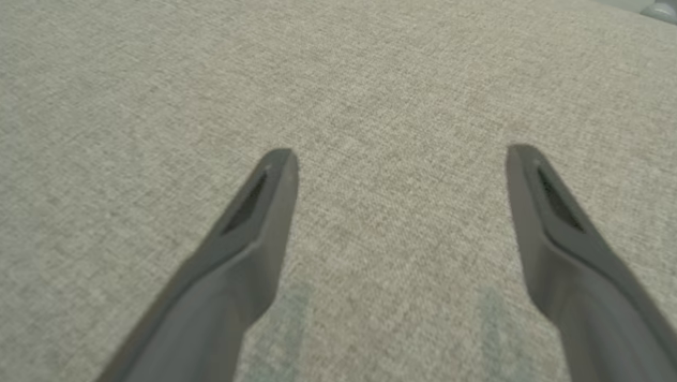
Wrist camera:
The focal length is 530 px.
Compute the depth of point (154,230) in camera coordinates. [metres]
about 0.142 metres
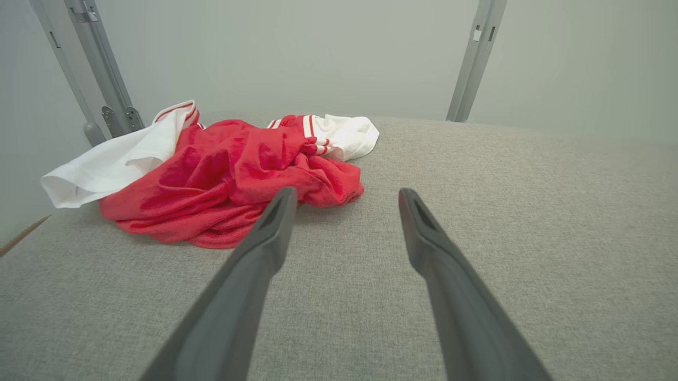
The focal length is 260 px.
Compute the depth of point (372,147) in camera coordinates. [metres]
about 0.323 metres
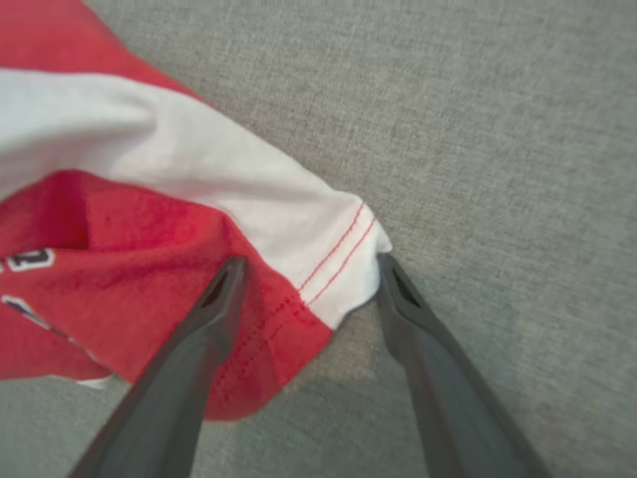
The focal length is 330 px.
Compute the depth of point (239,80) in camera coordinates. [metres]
about 0.108 metres
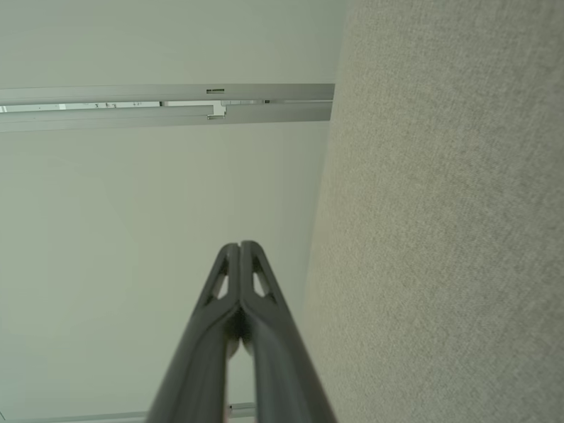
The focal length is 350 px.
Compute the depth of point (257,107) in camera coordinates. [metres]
about 0.667 metres
